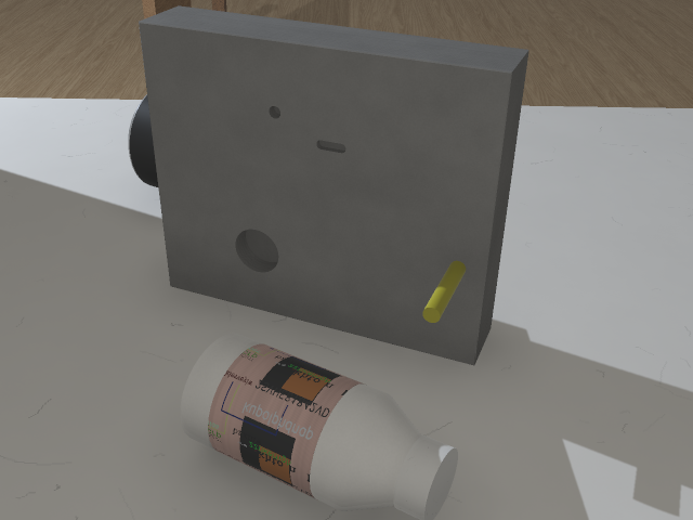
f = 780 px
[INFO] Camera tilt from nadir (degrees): 59°
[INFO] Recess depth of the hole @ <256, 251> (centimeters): 1.2 centimeters
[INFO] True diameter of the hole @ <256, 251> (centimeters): 2.6 centimeters
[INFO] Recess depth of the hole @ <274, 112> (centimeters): 0.6 centimeters
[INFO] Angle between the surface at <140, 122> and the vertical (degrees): 35°
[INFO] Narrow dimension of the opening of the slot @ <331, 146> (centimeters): 0.5 centimeters
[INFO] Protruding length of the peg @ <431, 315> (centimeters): 4.3 centimeters
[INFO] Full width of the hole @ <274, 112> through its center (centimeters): 0.6 centimeters
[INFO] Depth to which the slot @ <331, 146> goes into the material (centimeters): 0.3 centimeters
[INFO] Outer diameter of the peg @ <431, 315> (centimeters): 0.8 centimeters
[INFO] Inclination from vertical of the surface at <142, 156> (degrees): 0°
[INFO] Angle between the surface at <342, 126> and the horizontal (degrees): 90°
